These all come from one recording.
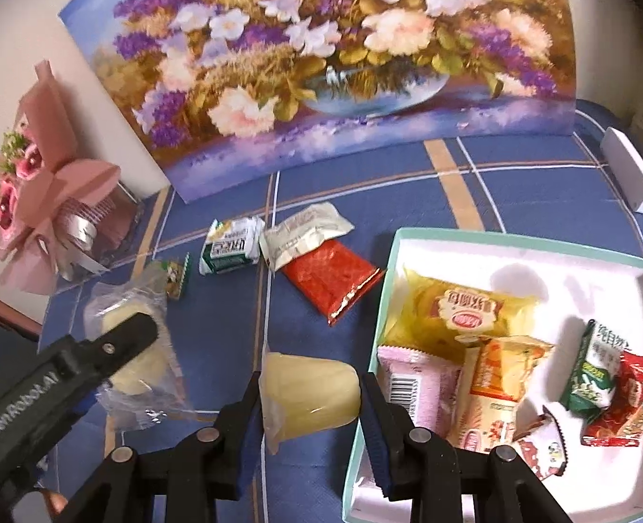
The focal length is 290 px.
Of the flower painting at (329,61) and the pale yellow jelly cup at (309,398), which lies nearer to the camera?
The pale yellow jelly cup

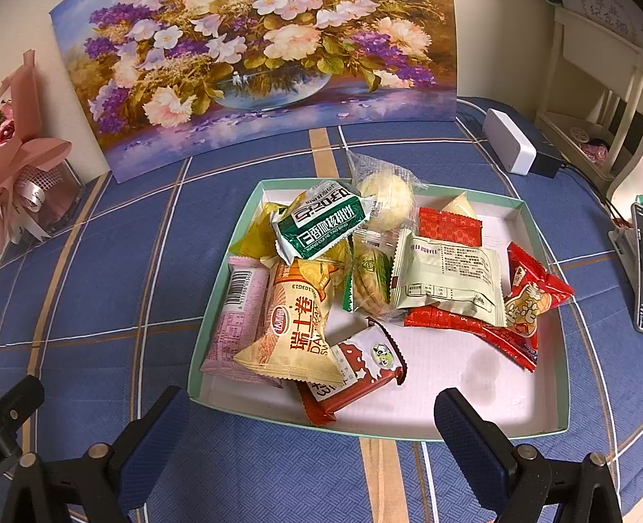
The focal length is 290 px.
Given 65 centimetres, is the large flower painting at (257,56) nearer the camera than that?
Yes

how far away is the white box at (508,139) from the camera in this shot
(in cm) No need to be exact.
32 centimetres

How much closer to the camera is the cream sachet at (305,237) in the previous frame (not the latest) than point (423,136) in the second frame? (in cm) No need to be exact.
12 centimetres

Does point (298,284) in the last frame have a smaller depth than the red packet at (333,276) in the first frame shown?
Yes

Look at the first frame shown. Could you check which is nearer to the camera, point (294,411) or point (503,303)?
Point (294,411)

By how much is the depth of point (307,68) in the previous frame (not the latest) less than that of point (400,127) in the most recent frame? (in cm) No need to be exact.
13 centimetres

